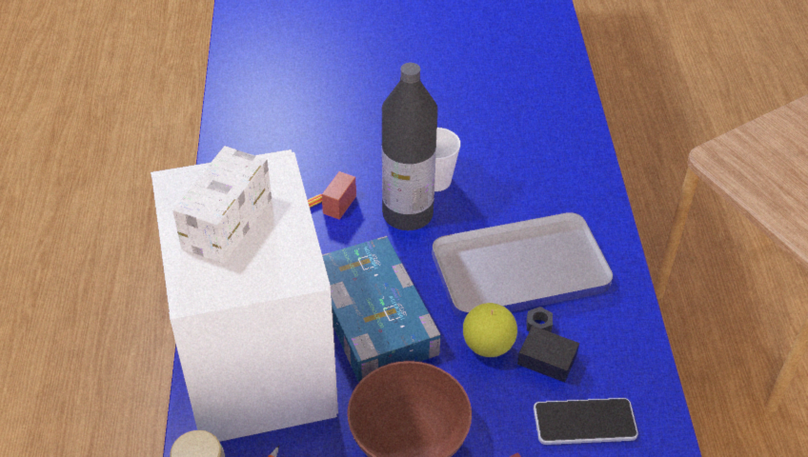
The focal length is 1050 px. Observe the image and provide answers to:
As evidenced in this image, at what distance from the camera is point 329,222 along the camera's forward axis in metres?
1.79

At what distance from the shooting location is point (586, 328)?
1.64 m

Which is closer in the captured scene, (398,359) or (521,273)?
(398,359)

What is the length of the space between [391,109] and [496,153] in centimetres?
35.6

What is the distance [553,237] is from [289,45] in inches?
28.08

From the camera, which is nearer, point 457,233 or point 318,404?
point 318,404

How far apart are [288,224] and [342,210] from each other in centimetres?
40.6

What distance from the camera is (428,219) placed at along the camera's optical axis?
5.844ft

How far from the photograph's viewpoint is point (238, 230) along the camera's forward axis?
1.35 meters

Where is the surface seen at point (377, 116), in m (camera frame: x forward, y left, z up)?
(1.976, 0.049, 0.211)

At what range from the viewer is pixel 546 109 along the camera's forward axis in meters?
2.00

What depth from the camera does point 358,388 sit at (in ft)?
4.87

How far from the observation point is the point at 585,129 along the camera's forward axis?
195.8 cm

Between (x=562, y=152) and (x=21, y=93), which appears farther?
(x=21, y=93)

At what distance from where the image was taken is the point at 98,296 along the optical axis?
2.54 meters

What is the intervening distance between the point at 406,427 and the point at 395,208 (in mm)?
397

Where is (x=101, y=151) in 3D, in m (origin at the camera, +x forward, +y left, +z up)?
(2.893, 0.833, 0.211)
